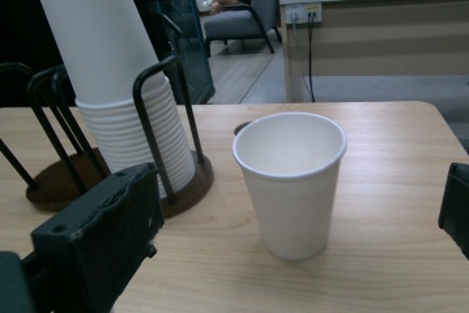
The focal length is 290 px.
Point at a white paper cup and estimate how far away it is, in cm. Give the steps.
Location: (289, 146)
Endpoints: (279, 113), (324, 246)
Size in pixels = sqrt((324 - 279)^2 + (246 - 113)^2) = 140 px
Real size ≈ 10.5 cm
Depth = focal length * real size / size in pixels = 290 * 10.5 / 140 = 21.8 cm
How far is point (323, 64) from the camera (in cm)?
144.2
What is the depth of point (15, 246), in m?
0.252
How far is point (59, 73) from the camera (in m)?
0.221
